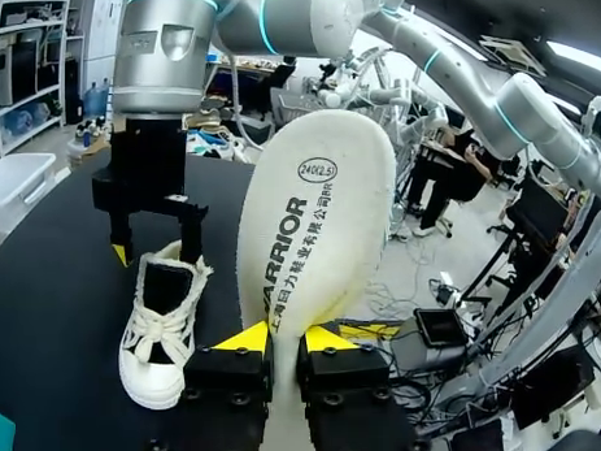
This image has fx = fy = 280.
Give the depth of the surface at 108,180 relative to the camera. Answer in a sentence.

That's 20.4 cm.

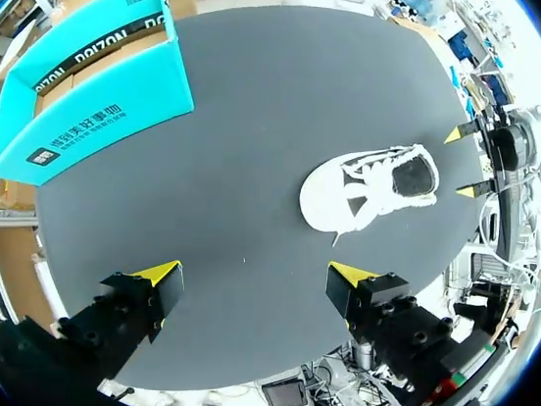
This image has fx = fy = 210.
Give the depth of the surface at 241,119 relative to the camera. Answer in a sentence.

That's 27.8 cm.

